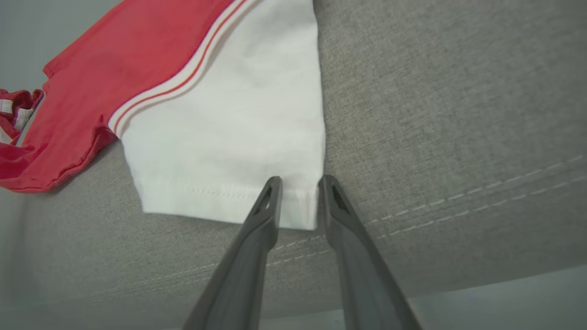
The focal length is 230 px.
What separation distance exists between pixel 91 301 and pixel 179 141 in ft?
0.520

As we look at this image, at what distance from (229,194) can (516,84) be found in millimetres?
116

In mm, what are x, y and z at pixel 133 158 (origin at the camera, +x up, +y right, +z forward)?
(3, -85, 117)

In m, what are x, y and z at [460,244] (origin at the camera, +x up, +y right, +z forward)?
(-0.029, 0.061, 0.081)

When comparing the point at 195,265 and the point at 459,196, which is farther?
the point at 195,265

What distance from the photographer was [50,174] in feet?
0.617

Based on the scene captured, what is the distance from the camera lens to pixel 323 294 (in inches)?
4.10

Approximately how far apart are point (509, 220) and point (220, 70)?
0.141 metres

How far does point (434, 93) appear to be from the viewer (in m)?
0.082

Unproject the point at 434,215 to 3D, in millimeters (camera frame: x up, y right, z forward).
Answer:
(-19, 51, 81)

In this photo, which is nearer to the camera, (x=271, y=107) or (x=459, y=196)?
(x=459, y=196)

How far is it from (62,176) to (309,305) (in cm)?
21.7

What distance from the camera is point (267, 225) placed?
72 mm

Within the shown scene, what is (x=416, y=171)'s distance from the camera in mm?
82

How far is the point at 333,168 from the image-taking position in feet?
0.306

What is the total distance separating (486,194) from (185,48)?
171mm

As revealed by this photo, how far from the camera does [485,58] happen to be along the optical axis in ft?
0.251

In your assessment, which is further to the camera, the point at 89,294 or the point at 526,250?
the point at 89,294

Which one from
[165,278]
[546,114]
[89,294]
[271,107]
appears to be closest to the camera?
[546,114]

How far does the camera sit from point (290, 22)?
10.4cm

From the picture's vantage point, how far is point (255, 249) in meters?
0.066

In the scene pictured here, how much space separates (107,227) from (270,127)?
13.7cm

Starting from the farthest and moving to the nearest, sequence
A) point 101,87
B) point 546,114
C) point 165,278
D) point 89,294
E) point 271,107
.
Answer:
point 101,87 > point 89,294 > point 165,278 > point 271,107 > point 546,114
